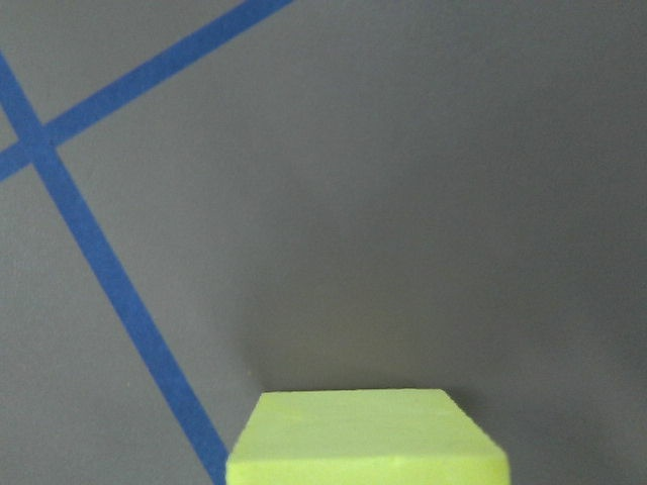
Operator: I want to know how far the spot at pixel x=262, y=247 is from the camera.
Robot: Around 17.6 cm.
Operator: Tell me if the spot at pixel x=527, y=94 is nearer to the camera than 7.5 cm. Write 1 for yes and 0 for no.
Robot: 0
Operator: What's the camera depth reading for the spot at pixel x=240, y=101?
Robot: Around 17.9 cm.
